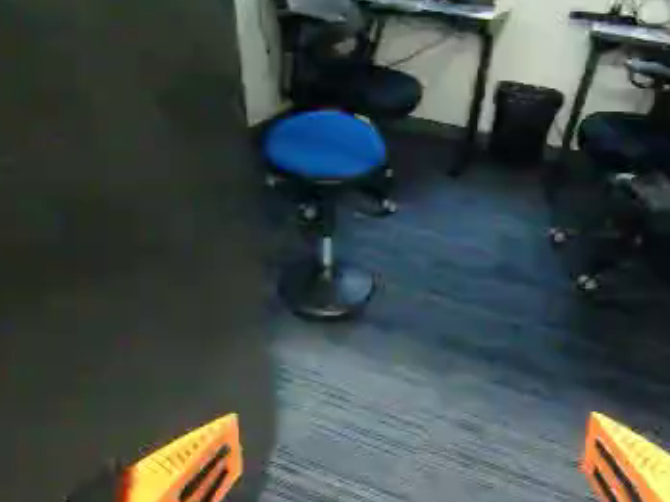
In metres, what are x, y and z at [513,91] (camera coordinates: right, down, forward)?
(0.984, -0.874, 2.574)

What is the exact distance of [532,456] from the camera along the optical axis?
1.055 m

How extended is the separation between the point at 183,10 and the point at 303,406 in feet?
3.088

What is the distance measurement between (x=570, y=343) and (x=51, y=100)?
58.09 inches

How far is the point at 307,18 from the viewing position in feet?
5.589

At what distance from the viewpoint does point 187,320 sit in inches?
24.07

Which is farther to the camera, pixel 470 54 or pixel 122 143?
pixel 470 54

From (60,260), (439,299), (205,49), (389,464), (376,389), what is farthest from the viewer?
(439,299)

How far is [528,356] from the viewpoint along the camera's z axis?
1362 mm

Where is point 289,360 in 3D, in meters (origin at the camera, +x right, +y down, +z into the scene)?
(-0.133, 0.326, 1.359)

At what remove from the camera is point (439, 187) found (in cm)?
240.0

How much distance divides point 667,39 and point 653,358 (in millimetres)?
1478

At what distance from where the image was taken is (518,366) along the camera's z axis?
132.7 centimetres

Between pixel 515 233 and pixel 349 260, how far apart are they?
0.794 meters

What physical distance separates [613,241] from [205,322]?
75.52 inches

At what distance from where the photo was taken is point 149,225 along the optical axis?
0.512m

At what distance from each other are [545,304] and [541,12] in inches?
69.40

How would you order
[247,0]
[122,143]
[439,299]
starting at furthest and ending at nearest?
[247,0] > [439,299] > [122,143]

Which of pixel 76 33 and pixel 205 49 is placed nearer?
pixel 76 33

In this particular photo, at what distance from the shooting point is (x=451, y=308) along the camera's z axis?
1564 mm

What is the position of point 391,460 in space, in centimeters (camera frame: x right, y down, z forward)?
(13.6, 51.6, 106.4)

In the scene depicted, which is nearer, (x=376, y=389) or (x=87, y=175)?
(x=87, y=175)

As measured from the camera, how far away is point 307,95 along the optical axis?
193.5 cm
